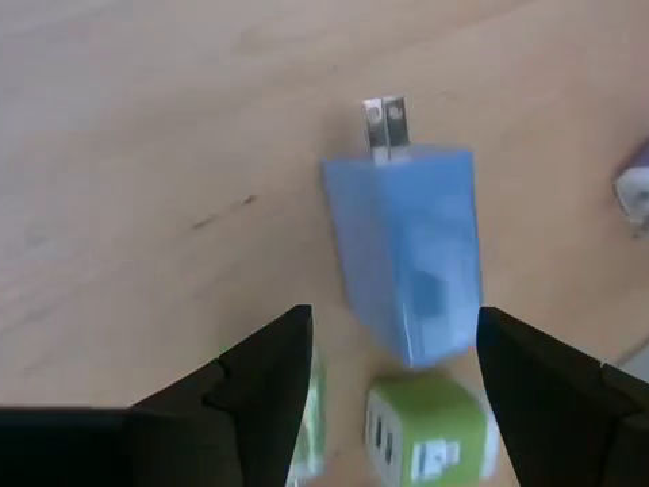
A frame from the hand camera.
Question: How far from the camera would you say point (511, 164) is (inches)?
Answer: Around 6.7 inches.

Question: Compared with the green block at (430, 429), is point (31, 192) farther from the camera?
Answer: No.

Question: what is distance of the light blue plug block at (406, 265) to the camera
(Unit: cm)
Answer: Around 11.6 centimeters.

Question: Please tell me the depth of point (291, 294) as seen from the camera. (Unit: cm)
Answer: Around 15.2 centimeters.

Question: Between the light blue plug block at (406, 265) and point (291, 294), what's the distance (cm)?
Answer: Around 5.0 centimeters.

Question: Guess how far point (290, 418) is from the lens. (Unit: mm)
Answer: Around 84 millimeters.

